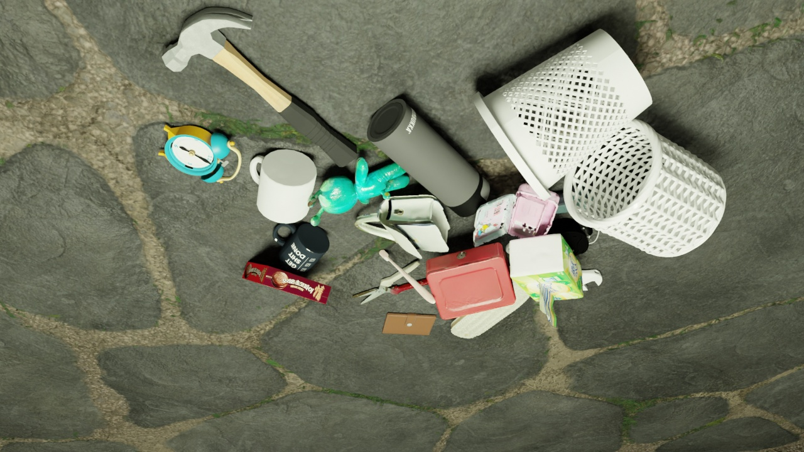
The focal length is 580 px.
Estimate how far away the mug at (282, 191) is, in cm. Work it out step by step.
Edge pixels: (282, 149), (282, 223)
Real size across the line of sight ≈ 12.8 cm
Size in pixels = 223 - 149 = 74 px
Depth = focal length × real size / size in pixels = 580 × 12.8 / 74 = 100.3 cm
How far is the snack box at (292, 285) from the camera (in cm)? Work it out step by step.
Edge pixels: (244, 268), (329, 295)
Real size across the line of sight ≈ 17.9 cm
Size in pixels = √((329 - 244)² + (295 - 268)²) = 89 px
Depth = focal length × real size / size in pixels = 580 × 17.9 / 89 = 116.7 cm
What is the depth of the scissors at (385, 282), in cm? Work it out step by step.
Edge pixels: (361, 301), (426, 280)
Real size across the line of sight ≈ 15.2 cm
Size in pixels = √((426 - 361)² + (301 - 280)²) = 68 px
Depth = focal length × real size / size in pixels = 580 × 15.2 / 68 = 129.6 cm
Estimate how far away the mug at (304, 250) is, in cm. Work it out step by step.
Edge pixels: (274, 240), (329, 240)
Real size across the line of sight ≈ 10.7 cm
Size in pixels = 329 - 274 = 55 px
Depth = focal length × real size / size in pixels = 580 × 10.7 / 55 = 112.8 cm
